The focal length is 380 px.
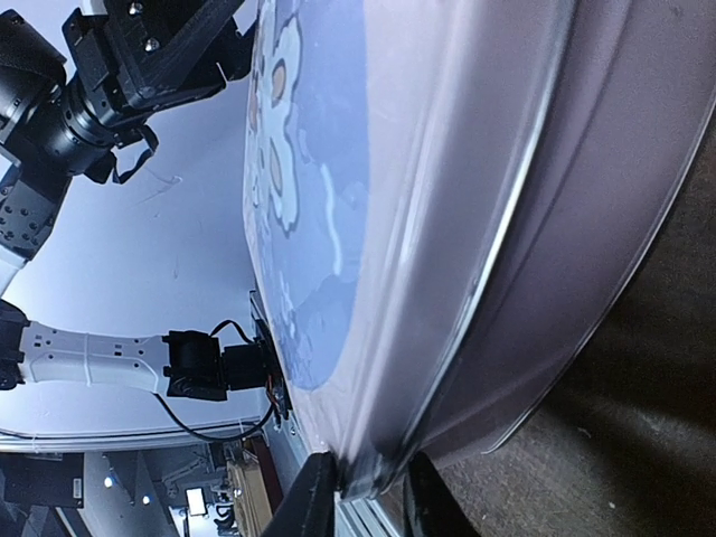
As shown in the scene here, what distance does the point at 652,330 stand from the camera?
68mm

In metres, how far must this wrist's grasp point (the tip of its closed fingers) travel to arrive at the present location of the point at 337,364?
0.042

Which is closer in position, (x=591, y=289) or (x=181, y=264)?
(x=591, y=289)

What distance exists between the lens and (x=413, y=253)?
0.151ft

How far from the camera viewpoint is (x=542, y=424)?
0.327ft

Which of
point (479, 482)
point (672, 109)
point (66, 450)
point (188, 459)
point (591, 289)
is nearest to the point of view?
point (672, 109)

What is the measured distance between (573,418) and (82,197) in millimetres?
725

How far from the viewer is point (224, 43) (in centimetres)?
17.8

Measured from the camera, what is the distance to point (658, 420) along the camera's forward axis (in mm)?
65

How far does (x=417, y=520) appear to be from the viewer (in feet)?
0.211

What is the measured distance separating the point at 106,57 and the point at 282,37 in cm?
10.4

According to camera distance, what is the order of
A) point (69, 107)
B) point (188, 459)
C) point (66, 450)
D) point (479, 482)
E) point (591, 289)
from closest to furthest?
point (591, 289) → point (479, 482) → point (69, 107) → point (66, 450) → point (188, 459)

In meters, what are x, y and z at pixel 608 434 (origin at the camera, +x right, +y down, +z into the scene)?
(0.063, 0.044, 0.078)

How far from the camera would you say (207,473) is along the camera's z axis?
44.63 inches

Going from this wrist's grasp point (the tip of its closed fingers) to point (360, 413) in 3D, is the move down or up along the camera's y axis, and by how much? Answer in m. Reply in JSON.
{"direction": "up", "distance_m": 0.029}

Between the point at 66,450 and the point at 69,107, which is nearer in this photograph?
the point at 69,107

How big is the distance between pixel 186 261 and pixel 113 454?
20.04 inches

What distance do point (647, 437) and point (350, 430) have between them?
0.071 m

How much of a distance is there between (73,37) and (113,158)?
0.128 meters

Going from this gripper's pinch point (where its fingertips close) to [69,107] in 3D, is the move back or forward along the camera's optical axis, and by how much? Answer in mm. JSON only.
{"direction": "forward", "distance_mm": 72}

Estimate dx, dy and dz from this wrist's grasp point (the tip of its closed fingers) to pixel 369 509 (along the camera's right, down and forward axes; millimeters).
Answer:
(3, 119, 141)

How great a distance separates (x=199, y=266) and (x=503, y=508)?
2.115 ft

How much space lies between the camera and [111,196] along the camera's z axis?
0.555 metres

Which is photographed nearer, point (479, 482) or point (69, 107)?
point (479, 482)

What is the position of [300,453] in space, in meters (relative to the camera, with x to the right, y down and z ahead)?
(-0.074, 0.220, 0.406)

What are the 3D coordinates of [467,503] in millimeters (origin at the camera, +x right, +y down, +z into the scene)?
(43, 99, 133)

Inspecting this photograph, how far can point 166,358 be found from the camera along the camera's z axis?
0.418m
